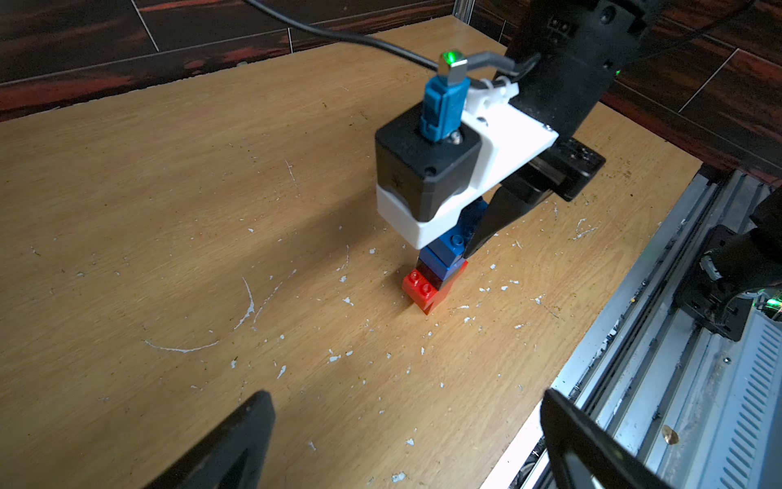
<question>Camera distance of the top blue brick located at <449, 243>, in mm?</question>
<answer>210 mm</answer>
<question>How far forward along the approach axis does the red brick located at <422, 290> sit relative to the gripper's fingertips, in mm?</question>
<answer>148 mm</answer>
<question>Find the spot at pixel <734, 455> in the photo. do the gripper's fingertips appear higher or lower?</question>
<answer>higher</answer>
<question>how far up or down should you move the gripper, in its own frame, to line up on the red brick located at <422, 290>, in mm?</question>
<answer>down: 61 mm</answer>
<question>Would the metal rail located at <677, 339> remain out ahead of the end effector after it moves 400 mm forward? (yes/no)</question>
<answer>no</answer>
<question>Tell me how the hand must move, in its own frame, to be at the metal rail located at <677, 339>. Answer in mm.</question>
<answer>right: 335 mm, down: 153 mm, forward: 183 mm</answer>
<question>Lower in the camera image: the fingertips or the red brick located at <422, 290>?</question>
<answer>the fingertips</answer>
